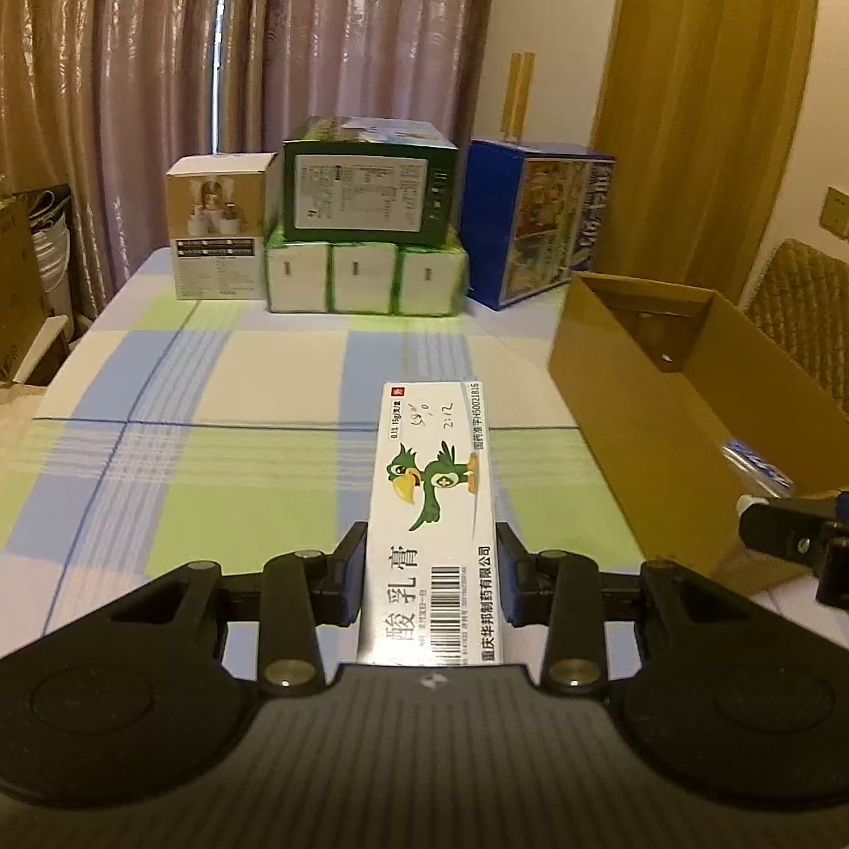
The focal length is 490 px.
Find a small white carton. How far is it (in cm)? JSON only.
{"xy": [430, 593], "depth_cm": 12.5}
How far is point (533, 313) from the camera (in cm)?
68.0
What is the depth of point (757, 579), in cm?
30.9
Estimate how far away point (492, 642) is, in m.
0.116
